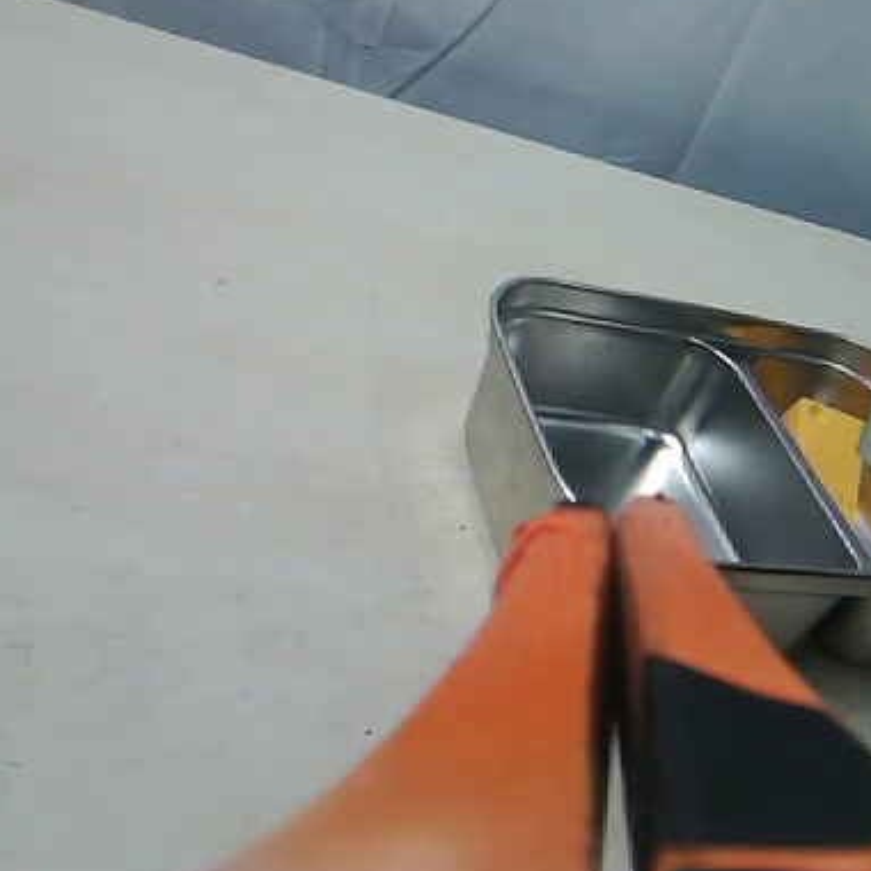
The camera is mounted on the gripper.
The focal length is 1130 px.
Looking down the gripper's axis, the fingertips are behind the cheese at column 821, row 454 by 13.1 in.
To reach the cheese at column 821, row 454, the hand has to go right.
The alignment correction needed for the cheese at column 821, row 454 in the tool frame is 3.7 in to the right and 6.7 in down.
